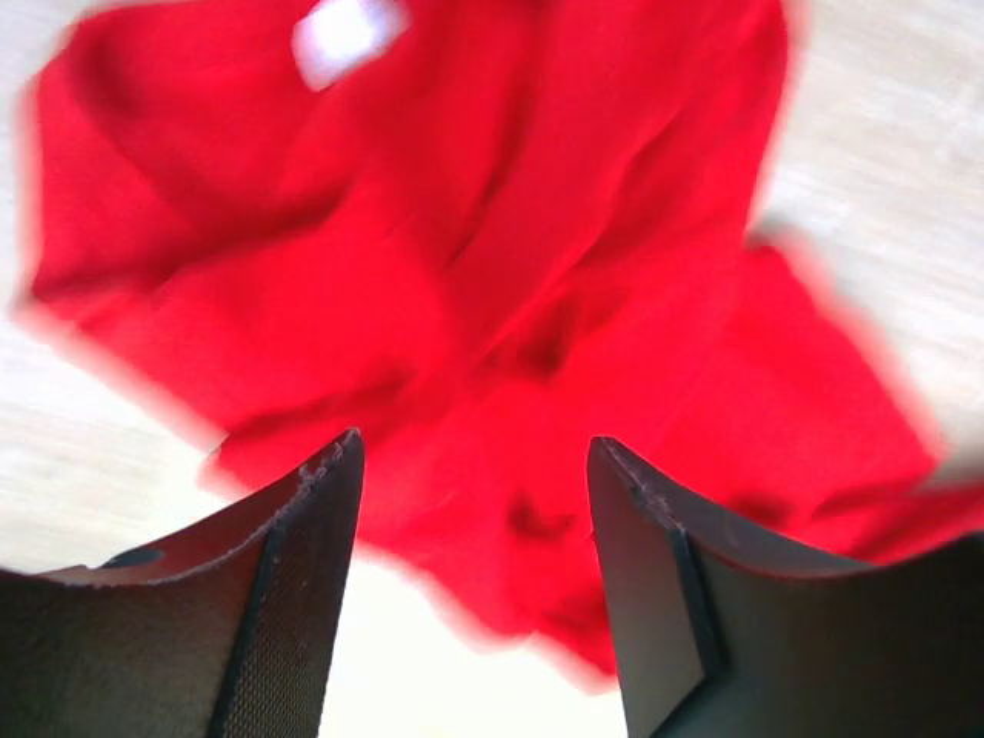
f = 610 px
How far forward is the red cloth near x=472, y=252, measured from the fingertips along where the gripper points? 2.8 inches.
how far do the fingers have to go forward to get to the small white label 4.3 inches.
How far to the side of the end effector does the small white label lie? Left: 1.6 inches.
